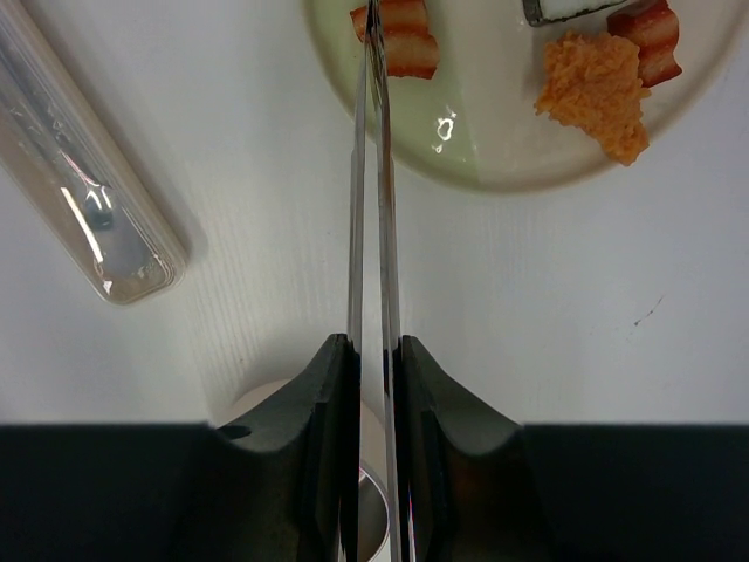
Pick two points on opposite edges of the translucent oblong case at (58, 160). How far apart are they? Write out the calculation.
True size ≈ 5.1 cm
Edge pixels: (20, 186), (106, 129)
Apparent size = sqrt((106 - 20)^2 + (186 - 129)^2) = 103 px
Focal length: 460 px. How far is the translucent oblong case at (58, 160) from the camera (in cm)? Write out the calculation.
Distance from the camera = focal length * true size / apparent size = 460 * 5.1 / 103 = 22.8 cm
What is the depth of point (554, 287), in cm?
27.1
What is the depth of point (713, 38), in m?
0.21
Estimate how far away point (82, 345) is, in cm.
28.4
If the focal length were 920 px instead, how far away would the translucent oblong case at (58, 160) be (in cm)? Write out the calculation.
Distance from the camera = focal length * true size / apparent size = 920 * 5.1 / 103 = 45.6 cm
